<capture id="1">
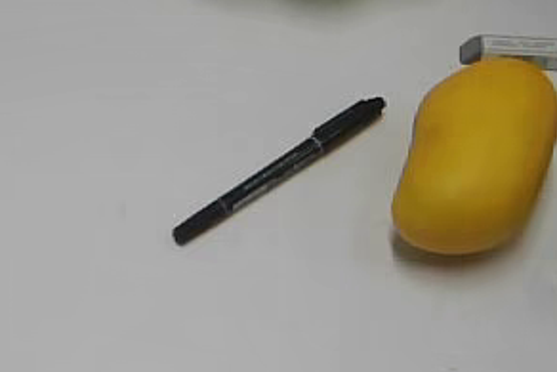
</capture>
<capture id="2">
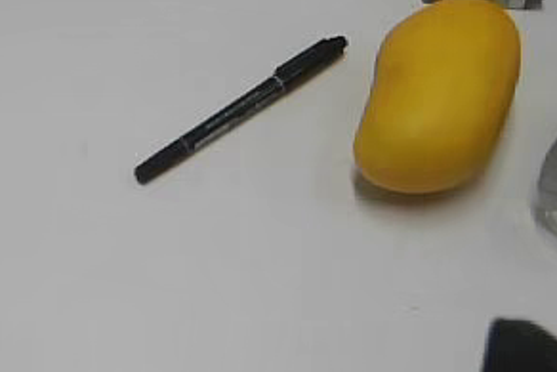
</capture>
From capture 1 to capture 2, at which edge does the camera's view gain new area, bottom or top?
Bottom.

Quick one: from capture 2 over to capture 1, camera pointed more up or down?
Up.

